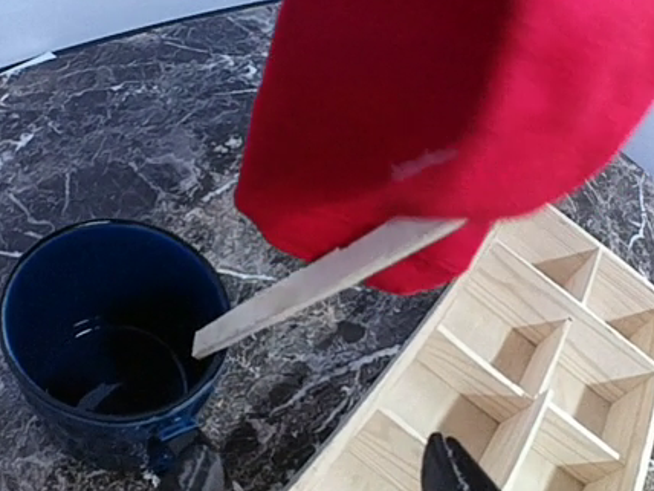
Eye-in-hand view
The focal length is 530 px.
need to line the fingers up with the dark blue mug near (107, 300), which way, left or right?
left
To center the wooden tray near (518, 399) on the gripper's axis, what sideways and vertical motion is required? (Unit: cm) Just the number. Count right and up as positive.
11.3, -12.8
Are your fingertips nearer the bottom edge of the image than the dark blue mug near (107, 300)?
yes
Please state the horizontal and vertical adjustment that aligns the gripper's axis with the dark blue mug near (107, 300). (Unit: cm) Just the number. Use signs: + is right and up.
-9.9, -5.9
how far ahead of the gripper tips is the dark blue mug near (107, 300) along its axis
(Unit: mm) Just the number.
129
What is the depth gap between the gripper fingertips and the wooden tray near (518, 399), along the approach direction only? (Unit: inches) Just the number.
5.0
